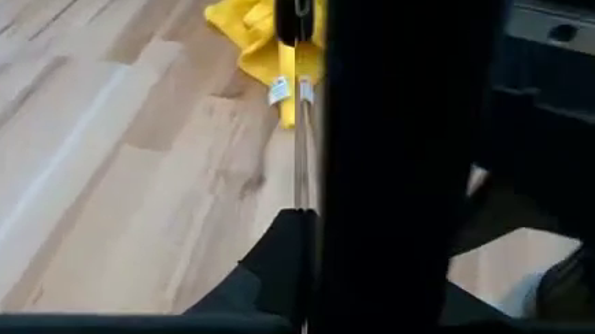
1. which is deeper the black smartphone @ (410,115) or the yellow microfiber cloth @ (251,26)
yellow microfiber cloth
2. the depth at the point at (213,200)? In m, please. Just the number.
0.367
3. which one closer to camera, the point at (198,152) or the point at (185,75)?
point at (198,152)
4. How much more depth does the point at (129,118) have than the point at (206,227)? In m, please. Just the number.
0.067
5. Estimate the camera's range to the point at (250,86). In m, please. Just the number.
0.464
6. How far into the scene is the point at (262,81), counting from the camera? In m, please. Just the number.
0.465
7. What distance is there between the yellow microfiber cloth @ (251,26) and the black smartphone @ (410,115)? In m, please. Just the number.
0.457
